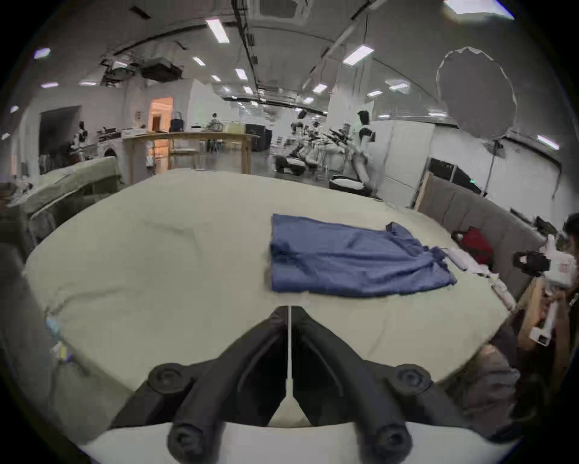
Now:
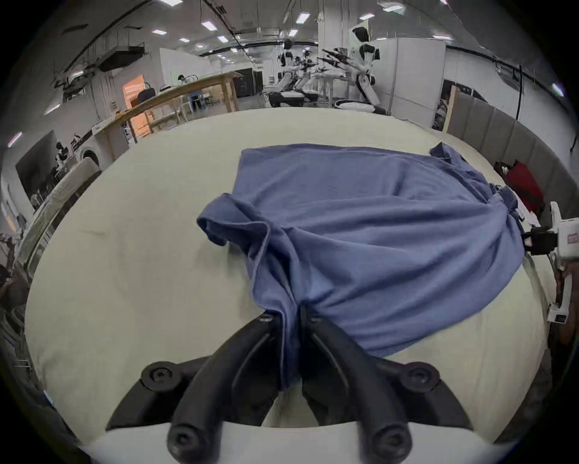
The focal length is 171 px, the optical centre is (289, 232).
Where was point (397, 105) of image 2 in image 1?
[383, 183]
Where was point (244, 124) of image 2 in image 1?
[266, 191]
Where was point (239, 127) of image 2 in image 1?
[264, 194]
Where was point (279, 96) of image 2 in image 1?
[284, 161]
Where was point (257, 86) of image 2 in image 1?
[265, 145]
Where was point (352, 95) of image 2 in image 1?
[347, 170]
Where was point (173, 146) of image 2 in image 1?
[215, 191]
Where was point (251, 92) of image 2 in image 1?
[259, 148]
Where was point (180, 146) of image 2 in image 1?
[223, 194]
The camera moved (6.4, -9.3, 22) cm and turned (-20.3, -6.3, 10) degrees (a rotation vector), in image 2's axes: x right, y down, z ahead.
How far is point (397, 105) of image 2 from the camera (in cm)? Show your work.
Match in image 1: (383, 183)
Lens distortion: too large to triangulate
Estimated depth ~ 206.4 cm
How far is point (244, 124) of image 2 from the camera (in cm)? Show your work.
Match in image 1: (266, 191)
Lens distortion: too large to triangulate
Estimated depth ~ 47.2 cm
